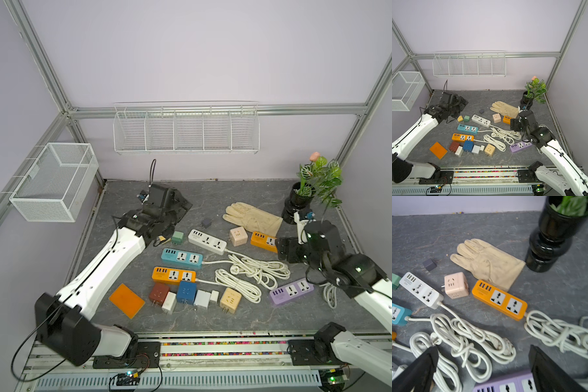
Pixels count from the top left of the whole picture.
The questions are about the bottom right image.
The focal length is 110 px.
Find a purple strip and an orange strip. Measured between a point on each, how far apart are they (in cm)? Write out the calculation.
Purple strip: pixel (503, 384), depth ≈ 24.9 cm
Orange strip: pixel (499, 299), depth ≈ 31.1 cm
Gap across the image ≈ 17.6 cm
Depth gap = 31.1 - 24.9 = 6.2 cm
Total distance = √(gap across the image² + depth gap²) = √(17.6² + 6.2²) = 18.7 cm
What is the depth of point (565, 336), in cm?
25.6
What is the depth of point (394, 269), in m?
0.441
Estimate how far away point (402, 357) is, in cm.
31.7
